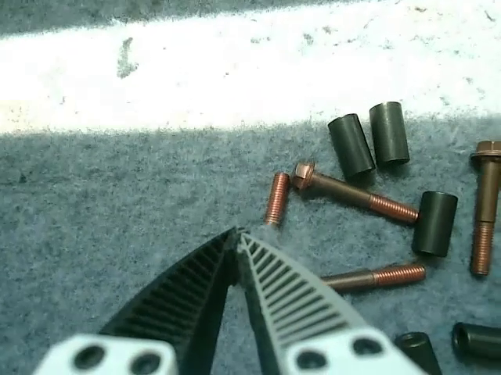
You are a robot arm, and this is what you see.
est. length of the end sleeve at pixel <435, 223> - 34 mm
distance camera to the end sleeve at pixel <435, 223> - 191 mm
